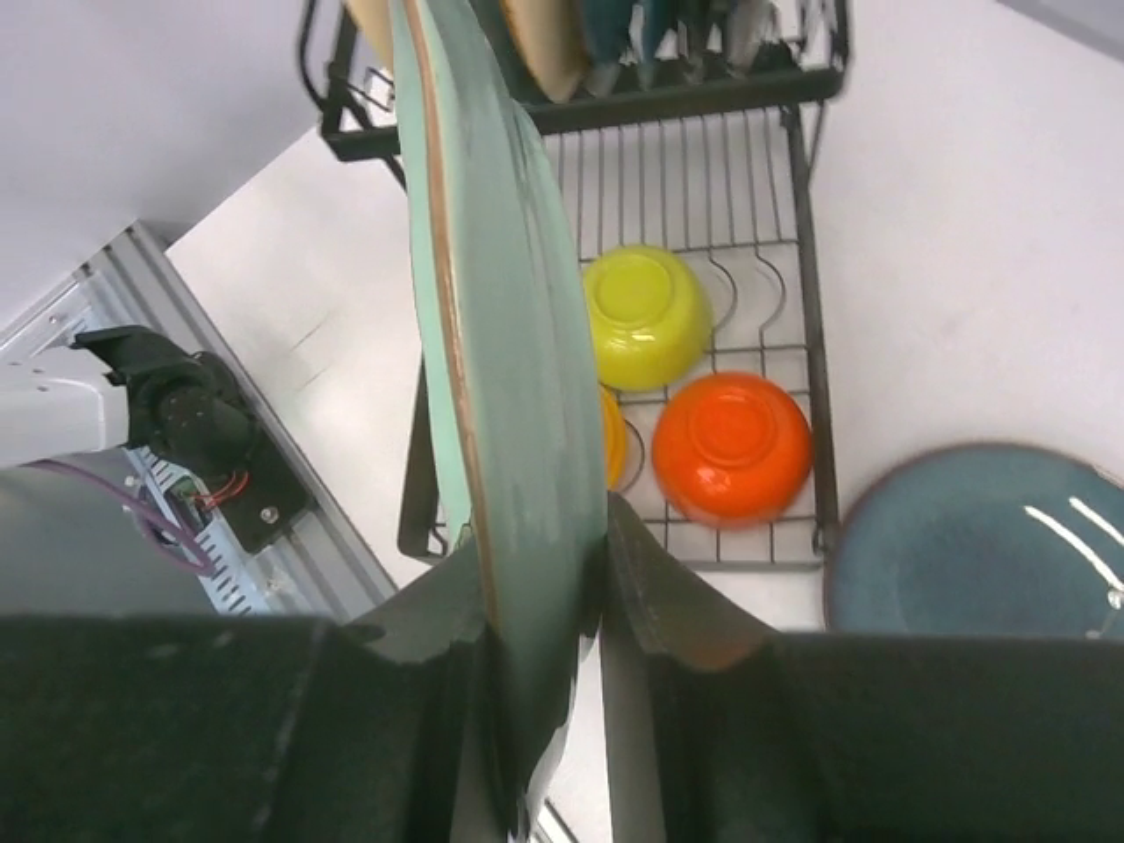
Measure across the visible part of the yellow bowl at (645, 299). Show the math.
Real size ~ 10.2 cm
Edges: (638, 246), (662, 384)
Size in pixels = sqrt((662 - 638)**2 + (384 - 246)**2) = 140 px
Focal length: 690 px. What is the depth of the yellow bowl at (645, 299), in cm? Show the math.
Distance = focal length * real size / size in pixels = 690 * 10.2 / 140 = 50.3 cm
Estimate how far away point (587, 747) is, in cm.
46.5
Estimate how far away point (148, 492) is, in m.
0.618
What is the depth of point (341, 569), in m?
0.548
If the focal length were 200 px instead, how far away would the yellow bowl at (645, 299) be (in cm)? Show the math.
Distance = focal length * real size / size in pixels = 200 * 10.2 / 140 = 14.6 cm
